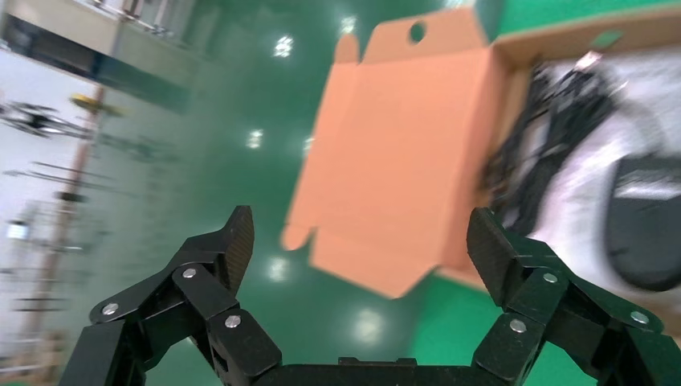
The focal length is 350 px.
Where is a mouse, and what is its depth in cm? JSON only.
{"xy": [646, 233], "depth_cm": 26.0}
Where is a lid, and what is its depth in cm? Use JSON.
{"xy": [401, 144], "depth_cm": 40.5}
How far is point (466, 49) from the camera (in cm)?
36.7
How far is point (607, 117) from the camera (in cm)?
29.1
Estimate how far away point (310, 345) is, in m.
0.48
